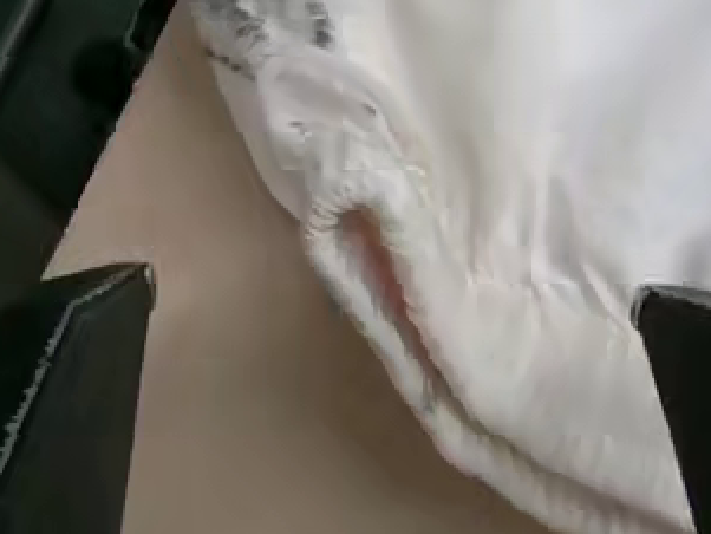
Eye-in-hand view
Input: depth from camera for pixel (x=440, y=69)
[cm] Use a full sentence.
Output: Measured from the camera, pixel (x=440, y=69) is 14 cm away.
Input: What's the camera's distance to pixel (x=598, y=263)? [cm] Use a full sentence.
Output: Along the camera's viewing axis, pixel (x=598, y=263) is 13 cm out.
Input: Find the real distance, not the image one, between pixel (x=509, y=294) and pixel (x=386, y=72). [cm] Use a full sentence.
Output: The actual distance between pixel (x=509, y=294) and pixel (x=386, y=72) is close to 4 cm.
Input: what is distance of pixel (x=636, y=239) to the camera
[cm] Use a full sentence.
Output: Measured from the camera, pixel (x=636, y=239) is 13 cm away.
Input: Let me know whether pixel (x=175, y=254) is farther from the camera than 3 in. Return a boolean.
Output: true
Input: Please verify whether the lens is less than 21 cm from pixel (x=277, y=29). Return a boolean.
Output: true
